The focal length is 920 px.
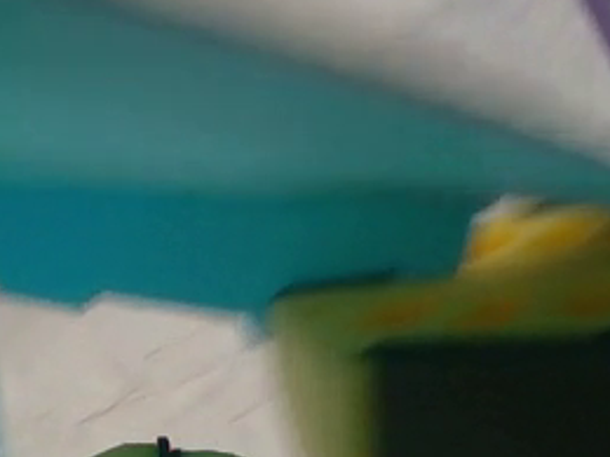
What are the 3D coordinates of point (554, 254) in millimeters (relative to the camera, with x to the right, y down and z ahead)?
(28, 3, 111)

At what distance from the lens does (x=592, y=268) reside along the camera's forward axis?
0.343 feet

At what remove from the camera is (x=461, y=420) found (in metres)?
0.092

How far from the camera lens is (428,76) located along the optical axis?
0.391 m

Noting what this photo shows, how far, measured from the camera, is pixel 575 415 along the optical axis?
8.5 cm

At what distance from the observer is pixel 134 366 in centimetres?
24.5

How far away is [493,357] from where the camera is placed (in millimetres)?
91

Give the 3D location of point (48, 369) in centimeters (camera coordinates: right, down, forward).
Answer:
(-6.4, 3.5, 22.6)

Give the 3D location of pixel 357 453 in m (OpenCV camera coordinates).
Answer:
(0.005, 0.024, 0.102)

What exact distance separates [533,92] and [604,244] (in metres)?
0.353

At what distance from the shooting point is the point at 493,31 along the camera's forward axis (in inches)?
17.44

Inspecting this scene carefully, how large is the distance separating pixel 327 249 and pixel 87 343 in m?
0.130

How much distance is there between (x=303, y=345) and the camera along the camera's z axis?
0.377 feet

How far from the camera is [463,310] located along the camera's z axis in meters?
0.104

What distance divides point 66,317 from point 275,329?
0.394ft
